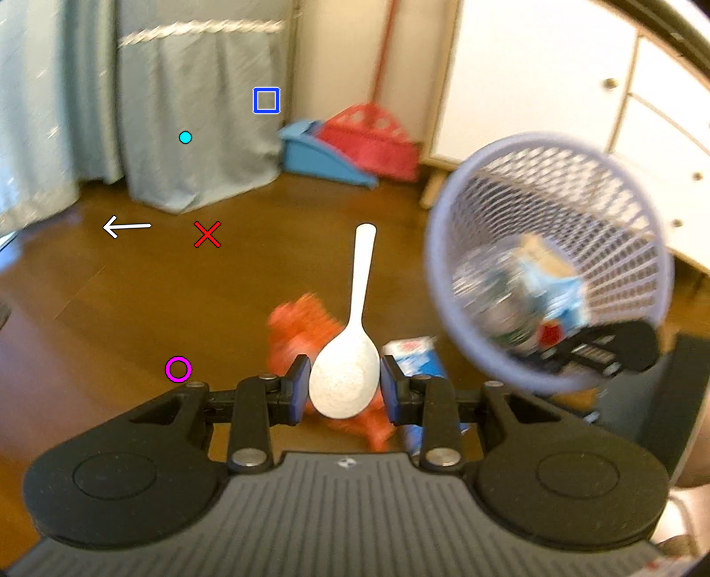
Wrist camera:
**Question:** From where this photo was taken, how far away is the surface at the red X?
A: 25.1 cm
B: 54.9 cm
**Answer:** B

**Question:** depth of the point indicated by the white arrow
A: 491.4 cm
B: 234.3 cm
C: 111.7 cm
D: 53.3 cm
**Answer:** D

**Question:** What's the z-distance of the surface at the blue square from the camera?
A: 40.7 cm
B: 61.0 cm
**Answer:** B

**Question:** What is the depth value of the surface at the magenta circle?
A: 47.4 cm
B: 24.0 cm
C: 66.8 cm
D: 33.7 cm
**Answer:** D

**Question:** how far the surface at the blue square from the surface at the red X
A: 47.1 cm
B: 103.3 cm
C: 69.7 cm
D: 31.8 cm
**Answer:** D

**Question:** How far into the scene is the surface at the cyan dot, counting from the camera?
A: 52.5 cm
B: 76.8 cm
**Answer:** A

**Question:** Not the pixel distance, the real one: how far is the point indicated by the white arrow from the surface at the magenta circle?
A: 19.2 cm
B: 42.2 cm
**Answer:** B

